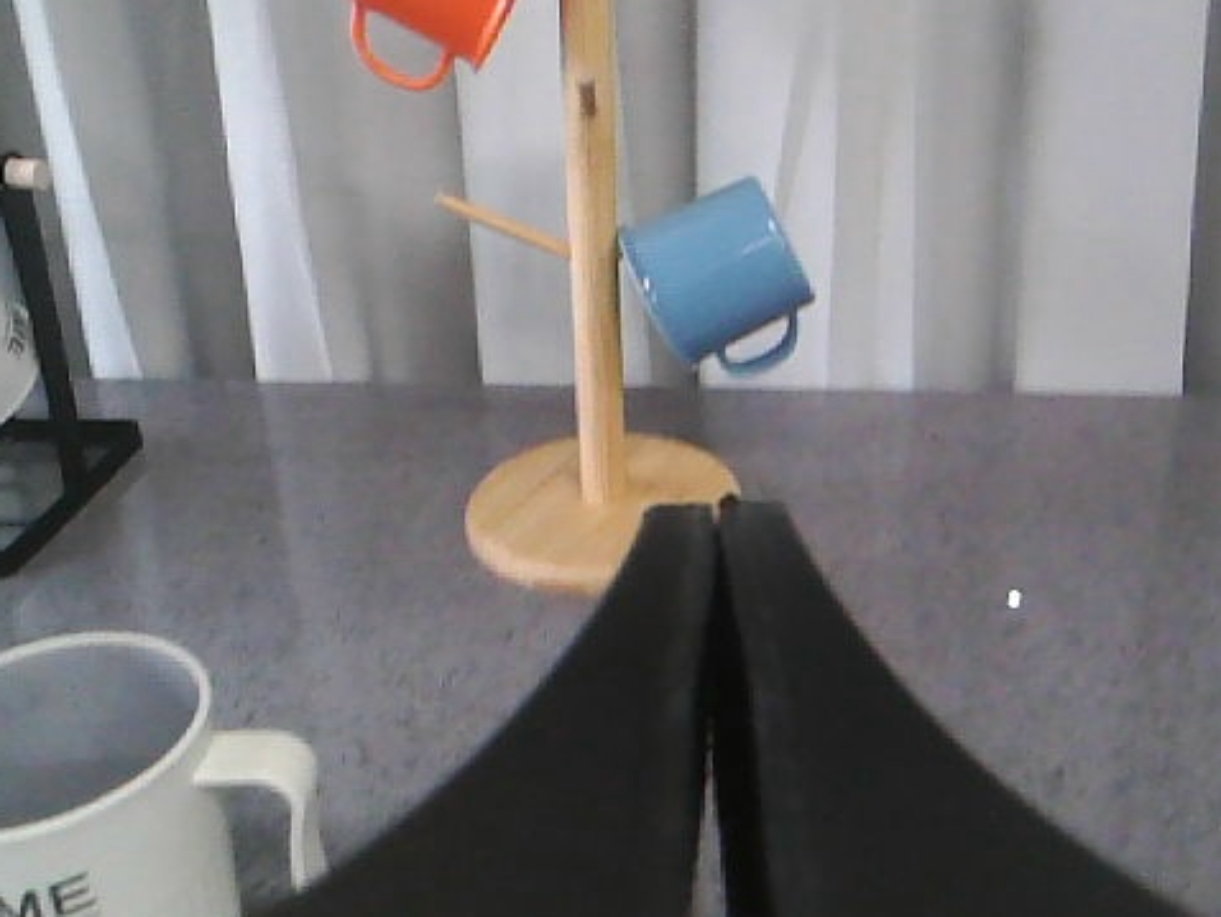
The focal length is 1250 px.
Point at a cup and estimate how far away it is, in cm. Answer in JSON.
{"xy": [716, 274], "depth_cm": 53.6}
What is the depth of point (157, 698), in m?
0.364
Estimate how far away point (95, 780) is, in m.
0.371
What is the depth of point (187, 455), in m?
0.659
